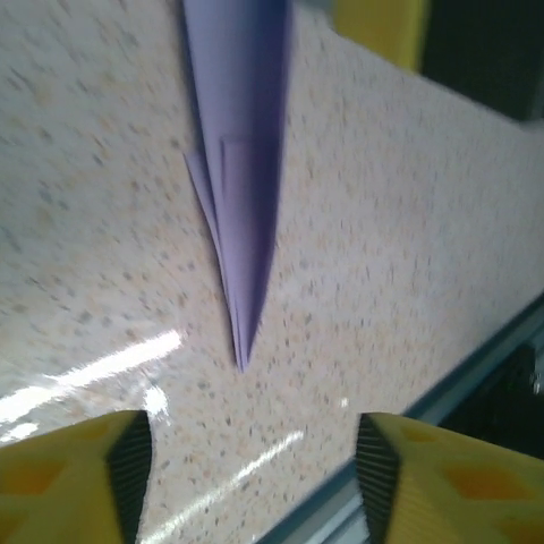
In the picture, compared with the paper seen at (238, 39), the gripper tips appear lower.
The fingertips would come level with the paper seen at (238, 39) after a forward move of 133 mm.
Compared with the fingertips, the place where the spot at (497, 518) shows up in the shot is lower.
